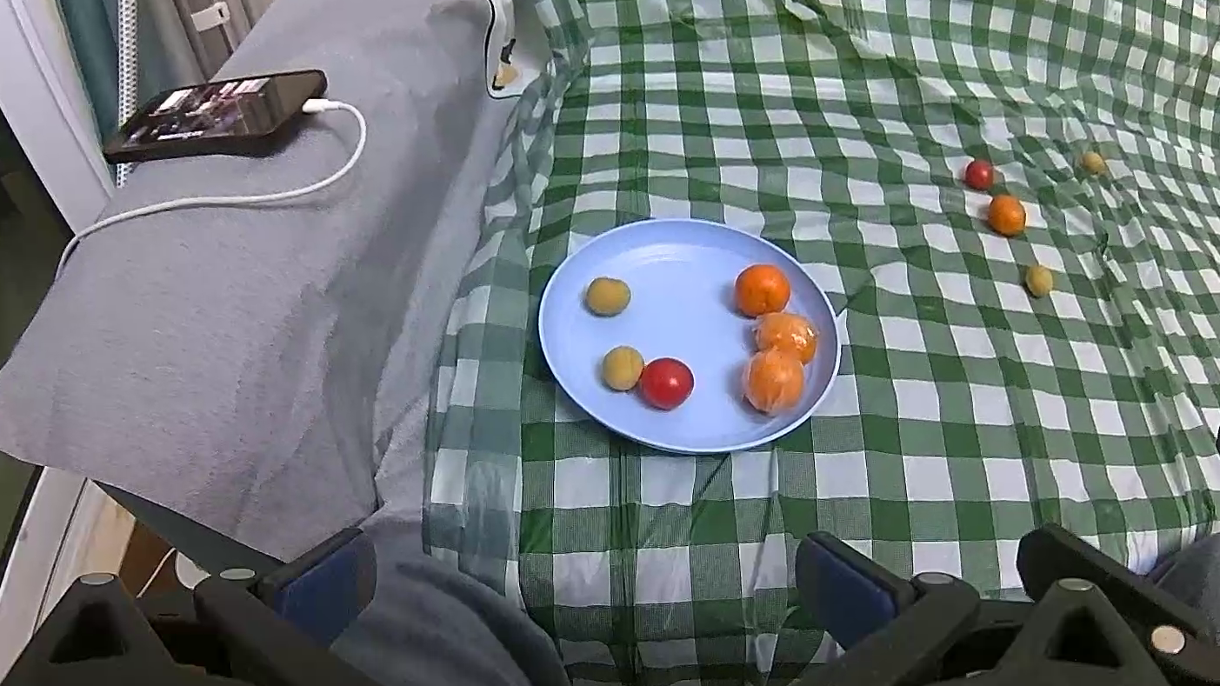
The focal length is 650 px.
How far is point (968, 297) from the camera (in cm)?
45.1
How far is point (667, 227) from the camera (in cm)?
46.7
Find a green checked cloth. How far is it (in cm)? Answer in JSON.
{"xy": [798, 9], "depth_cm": 59.6}
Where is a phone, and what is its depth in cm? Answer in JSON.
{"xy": [238, 115], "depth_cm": 32.4}
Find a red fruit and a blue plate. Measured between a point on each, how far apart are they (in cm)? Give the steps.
Red fruit: pixel (668, 382), depth ≈ 38.4 cm
Blue plate: pixel (677, 268), depth ≈ 46.3 cm
Offset in the image plane ≈ 8.4 cm
Depth offset = 46.3 − 38.4 = 7.9 cm
Distance = √(offset in the image plane² + depth offset²) = √(8.4² + 7.9²) = 11.5 cm
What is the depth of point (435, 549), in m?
0.338
